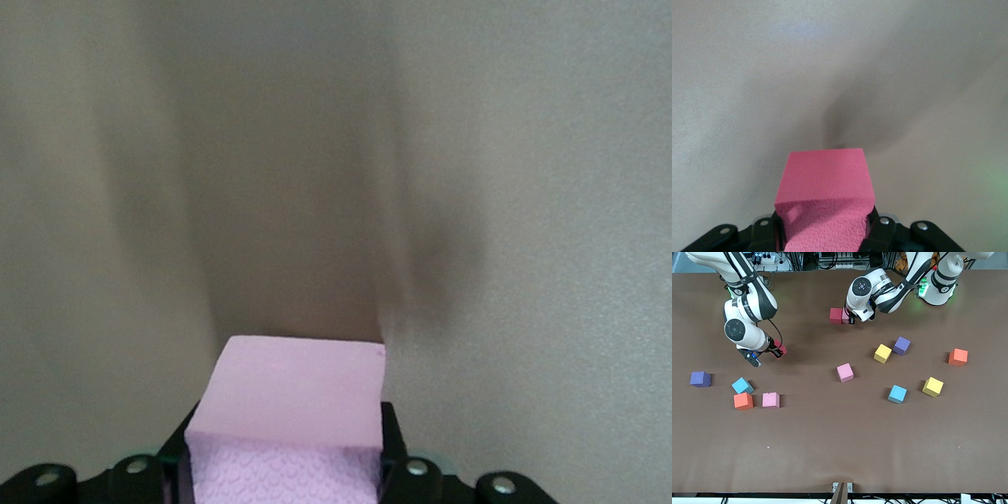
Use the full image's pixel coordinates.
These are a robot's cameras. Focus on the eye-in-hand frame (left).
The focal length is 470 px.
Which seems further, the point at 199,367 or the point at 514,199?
the point at 199,367

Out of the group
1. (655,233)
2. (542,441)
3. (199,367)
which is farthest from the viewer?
(199,367)

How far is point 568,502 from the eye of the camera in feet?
0.57

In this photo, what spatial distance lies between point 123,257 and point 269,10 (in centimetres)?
12.2

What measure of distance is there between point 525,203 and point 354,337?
80 mm

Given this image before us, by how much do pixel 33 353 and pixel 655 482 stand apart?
0.937 ft

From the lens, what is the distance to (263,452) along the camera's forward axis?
0.405 ft

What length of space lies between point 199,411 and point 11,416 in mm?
202

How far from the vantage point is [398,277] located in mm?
175

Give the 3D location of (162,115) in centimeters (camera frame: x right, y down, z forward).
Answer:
(-7.0, -5.5, 18.8)

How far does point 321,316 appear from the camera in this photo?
18.7 centimetres

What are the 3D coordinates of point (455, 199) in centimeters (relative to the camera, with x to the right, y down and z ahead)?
(4.1, -1.8, 16.2)

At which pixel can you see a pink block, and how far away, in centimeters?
[296, 435], 12.5 centimeters

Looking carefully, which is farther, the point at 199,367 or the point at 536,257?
the point at 199,367

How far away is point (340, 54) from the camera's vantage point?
0.533ft

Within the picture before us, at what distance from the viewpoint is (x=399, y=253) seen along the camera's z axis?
0.566ft

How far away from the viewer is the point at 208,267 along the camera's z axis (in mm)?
198

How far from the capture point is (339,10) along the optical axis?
0.522 ft
